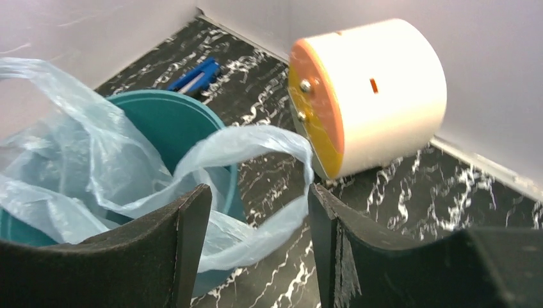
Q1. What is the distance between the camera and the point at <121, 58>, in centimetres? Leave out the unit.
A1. 80.9

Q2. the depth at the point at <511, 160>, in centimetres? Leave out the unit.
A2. 54.5

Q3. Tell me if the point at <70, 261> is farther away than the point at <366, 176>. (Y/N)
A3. N

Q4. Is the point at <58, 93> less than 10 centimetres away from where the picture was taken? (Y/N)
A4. N

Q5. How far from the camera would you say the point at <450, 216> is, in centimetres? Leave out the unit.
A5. 51.9

